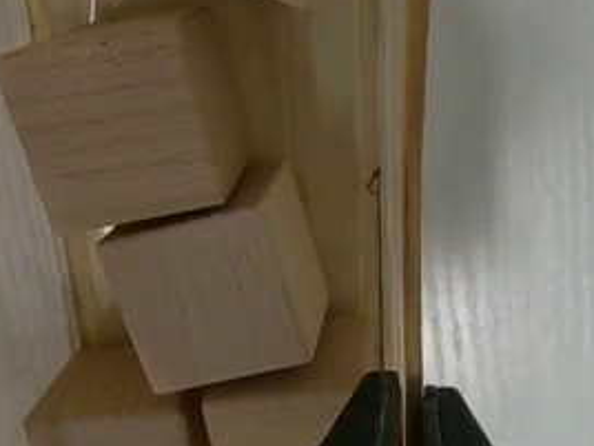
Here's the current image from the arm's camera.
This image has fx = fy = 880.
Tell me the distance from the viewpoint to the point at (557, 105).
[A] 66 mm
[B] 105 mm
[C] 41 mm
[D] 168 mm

D

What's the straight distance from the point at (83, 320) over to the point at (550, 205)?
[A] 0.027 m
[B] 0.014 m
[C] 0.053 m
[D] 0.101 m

D

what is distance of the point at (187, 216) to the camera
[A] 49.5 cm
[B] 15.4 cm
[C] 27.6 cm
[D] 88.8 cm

B

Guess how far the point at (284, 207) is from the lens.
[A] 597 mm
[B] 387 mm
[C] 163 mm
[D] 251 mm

C

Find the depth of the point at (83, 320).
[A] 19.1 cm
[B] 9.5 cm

A

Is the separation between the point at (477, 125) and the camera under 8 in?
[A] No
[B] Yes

B

